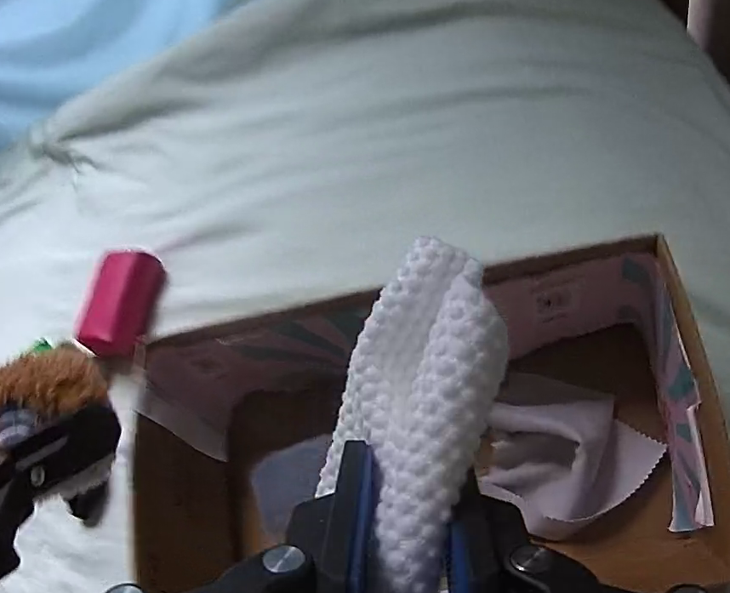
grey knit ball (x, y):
not in frame
box pixel:
column 706, row 426
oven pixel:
not in this picture
range delta point column 242, row 430 minus the cloth near column 424, row 426:
268 mm
